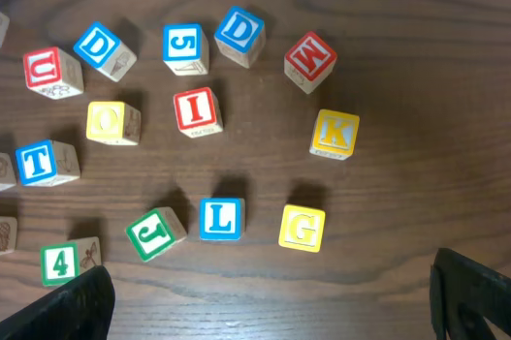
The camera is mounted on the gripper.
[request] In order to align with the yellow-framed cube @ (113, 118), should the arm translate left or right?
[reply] left
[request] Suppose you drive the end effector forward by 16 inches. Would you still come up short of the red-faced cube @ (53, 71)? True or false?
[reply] False.
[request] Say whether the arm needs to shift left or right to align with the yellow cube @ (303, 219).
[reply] right
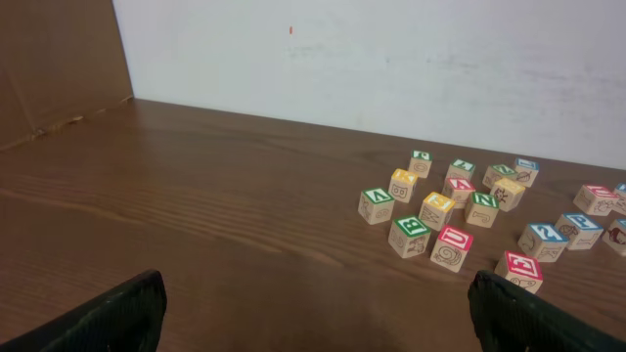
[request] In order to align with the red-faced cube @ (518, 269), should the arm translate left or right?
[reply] right
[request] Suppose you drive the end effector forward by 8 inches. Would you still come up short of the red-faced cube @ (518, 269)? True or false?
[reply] False.
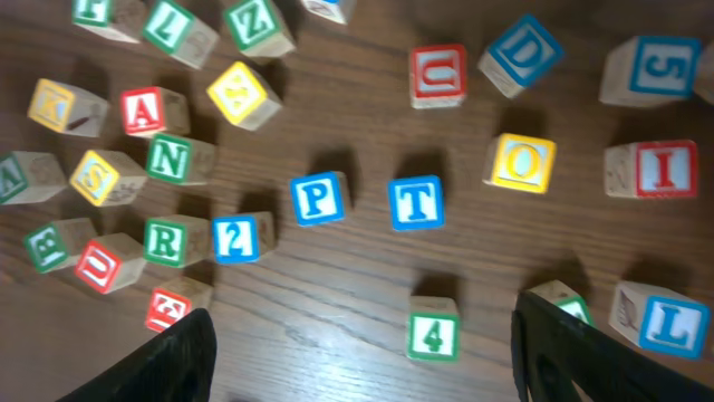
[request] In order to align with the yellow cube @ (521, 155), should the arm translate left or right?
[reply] right
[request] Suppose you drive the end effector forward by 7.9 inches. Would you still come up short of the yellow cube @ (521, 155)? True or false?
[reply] False.
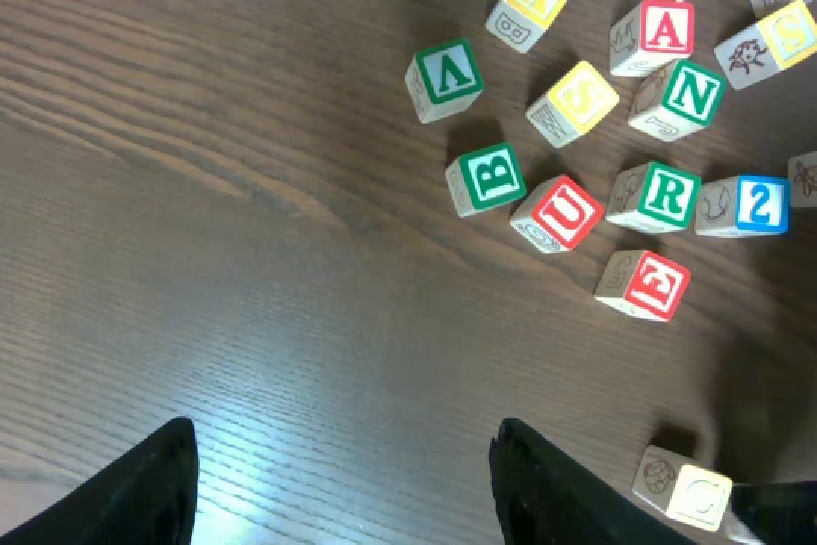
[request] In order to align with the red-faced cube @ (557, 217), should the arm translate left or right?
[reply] right
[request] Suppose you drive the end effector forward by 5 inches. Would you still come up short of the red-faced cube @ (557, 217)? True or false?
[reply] True.
